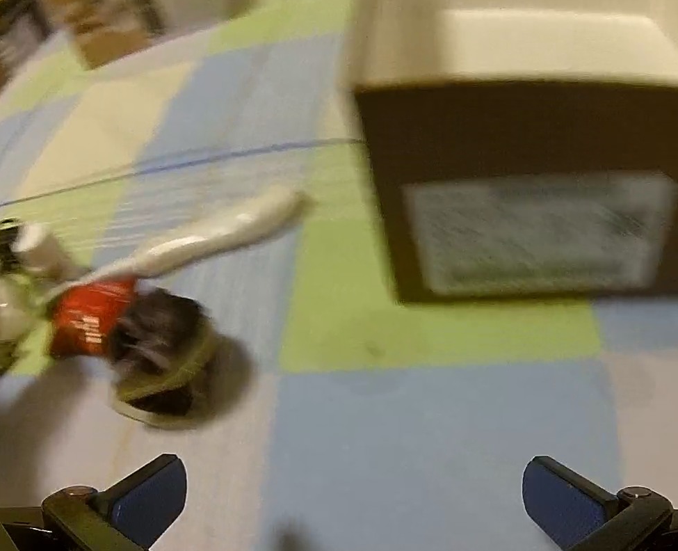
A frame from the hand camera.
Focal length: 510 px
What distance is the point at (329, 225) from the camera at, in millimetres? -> I'd estimate 293 millimetres.
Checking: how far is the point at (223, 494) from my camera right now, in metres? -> Somewhere near 0.203 metres.
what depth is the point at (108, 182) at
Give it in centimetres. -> About 37.7 centimetres from the camera.
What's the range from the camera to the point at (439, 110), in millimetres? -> About 161 millimetres.
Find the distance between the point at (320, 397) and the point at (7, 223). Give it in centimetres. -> Straight line: 28.9 centimetres.
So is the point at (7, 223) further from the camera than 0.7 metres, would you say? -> Nope.
